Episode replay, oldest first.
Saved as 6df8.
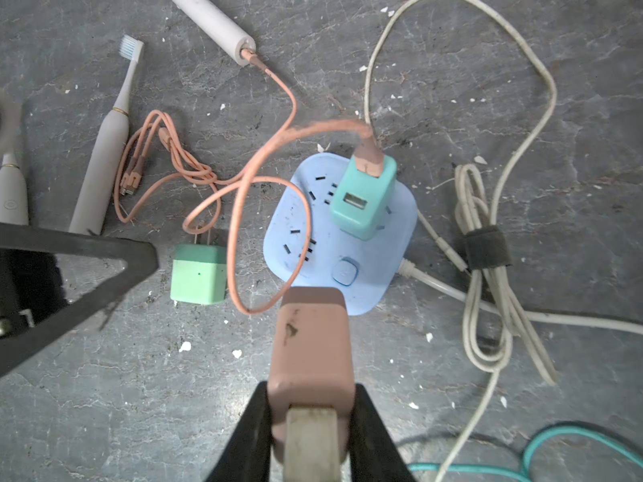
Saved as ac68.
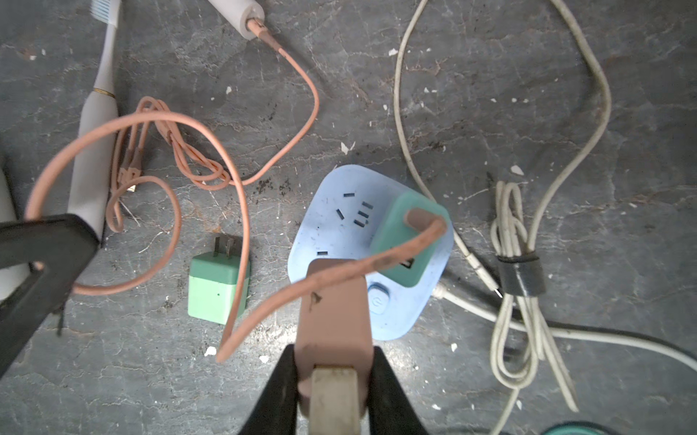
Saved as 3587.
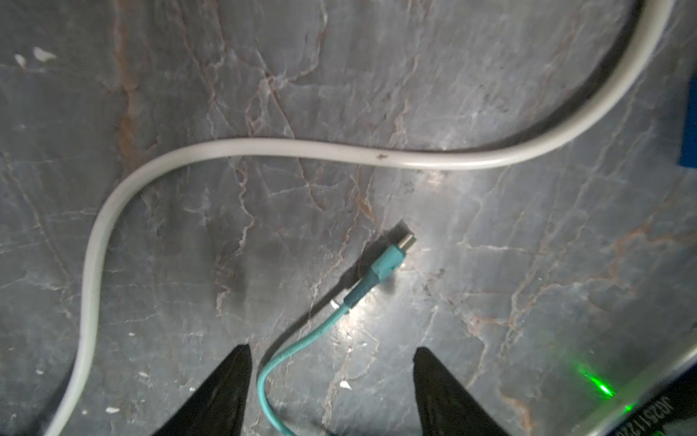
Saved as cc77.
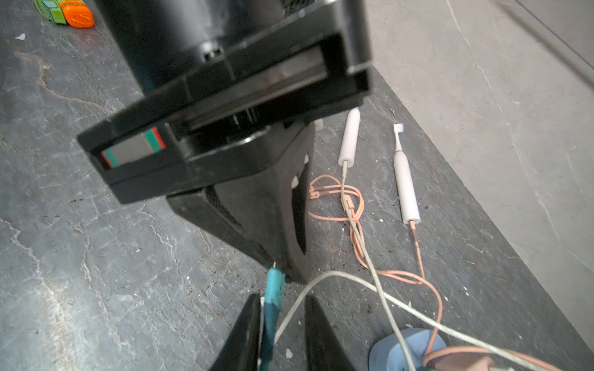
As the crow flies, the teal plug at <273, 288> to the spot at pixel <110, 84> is 12.5 inches.
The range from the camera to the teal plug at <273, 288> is 3.4 inches.
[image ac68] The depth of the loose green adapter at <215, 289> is 7.3 inches.
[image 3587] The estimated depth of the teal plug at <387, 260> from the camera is 4.0 inches.
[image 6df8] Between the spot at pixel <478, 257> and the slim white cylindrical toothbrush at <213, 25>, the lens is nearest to the spot at pixel <478, 257>.
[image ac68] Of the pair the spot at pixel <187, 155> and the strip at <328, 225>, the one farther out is the spot at pixel <187, 155>.
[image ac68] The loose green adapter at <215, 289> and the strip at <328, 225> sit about 3.9 inches from each other.
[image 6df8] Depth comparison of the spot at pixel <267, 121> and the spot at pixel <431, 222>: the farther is the spot at pixel <267, 121>.
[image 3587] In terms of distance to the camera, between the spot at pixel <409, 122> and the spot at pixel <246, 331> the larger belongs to the spot at pixel <246, 331>.
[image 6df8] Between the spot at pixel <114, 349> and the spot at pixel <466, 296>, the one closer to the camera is the spot at pixel <466, 296>.
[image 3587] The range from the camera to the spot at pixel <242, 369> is 3.1 inches.
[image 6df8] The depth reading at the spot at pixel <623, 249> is 7.3 inches.
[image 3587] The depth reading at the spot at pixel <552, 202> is 3.9 inches.
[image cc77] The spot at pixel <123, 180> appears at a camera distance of 2.5 inches.
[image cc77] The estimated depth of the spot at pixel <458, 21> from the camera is 16.7 inches.
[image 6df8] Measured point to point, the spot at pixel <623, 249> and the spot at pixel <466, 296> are 4.1 inches apart.
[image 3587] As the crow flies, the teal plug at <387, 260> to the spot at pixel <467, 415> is 2.0 inches.
